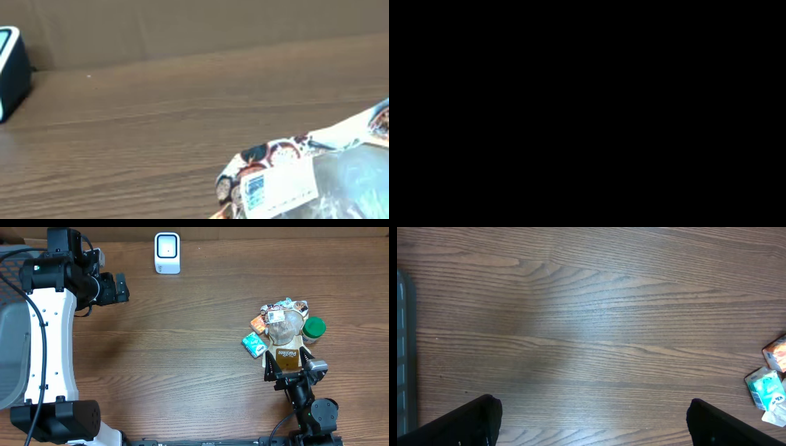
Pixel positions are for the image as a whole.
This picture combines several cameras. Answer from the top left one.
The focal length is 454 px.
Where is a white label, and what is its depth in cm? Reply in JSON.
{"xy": [279, 189], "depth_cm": 26.4}
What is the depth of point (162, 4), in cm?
61.5
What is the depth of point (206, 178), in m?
0.39
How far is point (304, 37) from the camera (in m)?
0.60
